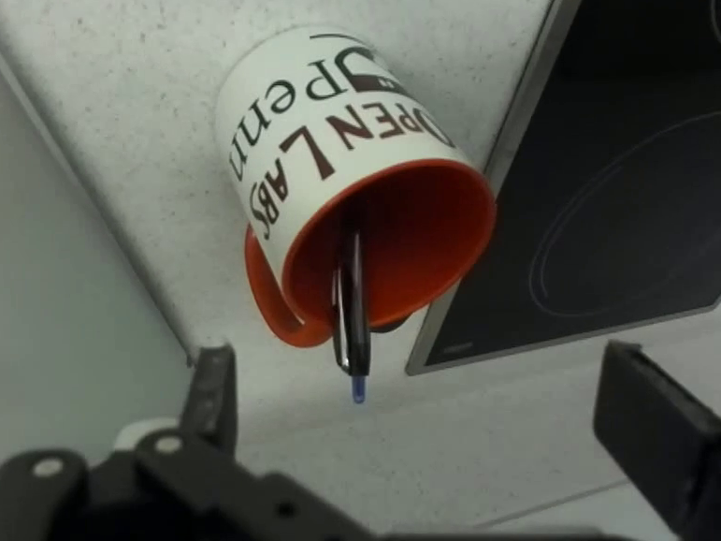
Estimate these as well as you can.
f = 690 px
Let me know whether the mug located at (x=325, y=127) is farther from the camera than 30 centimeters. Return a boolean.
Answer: false
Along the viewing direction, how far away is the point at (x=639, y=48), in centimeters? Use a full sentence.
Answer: The depth of the point at (x=639, y=48) is 36.5 centimeters.
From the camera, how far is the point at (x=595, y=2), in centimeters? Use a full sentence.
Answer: From where the picture was taken, the point at (x=595, y=2) is about 33.3 centimeters away.
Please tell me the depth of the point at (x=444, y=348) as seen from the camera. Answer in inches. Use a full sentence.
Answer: In camera coordinates, the point at (x=444, y=348) has a depth of 19.8 inches.
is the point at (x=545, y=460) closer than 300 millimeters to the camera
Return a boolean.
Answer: false
